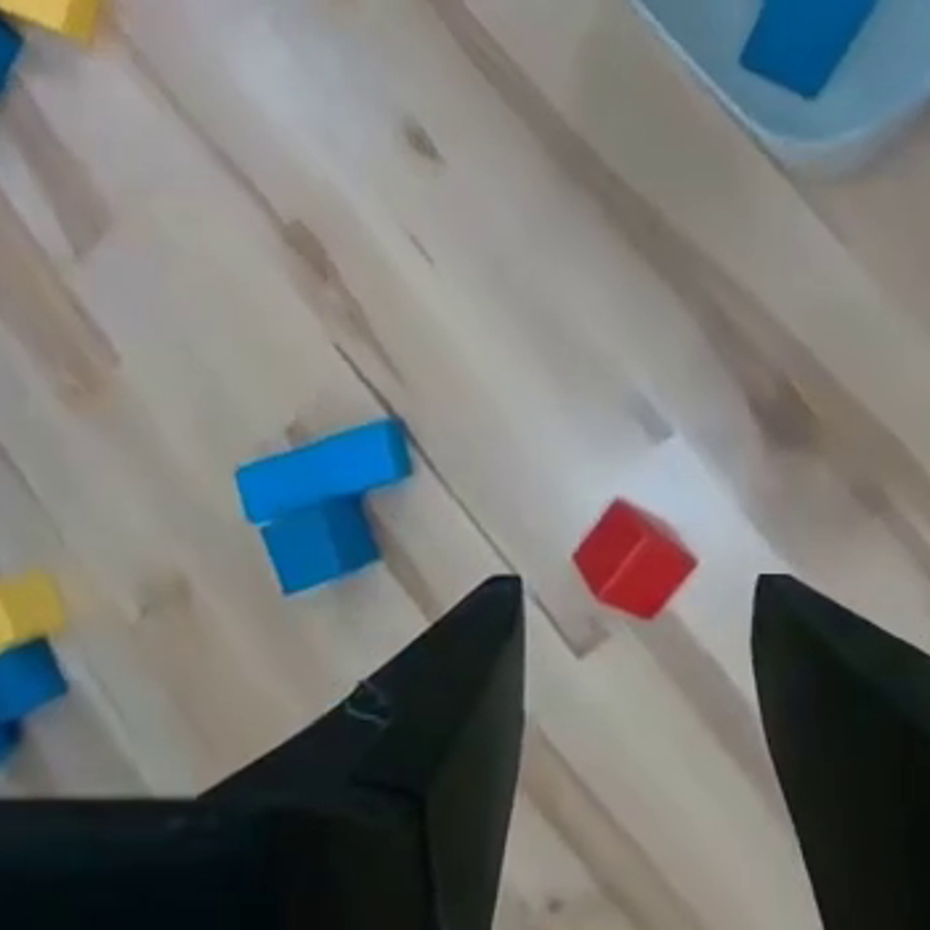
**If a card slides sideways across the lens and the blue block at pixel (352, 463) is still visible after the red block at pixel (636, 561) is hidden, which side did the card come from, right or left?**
right

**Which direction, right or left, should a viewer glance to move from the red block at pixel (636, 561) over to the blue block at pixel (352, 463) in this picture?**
left

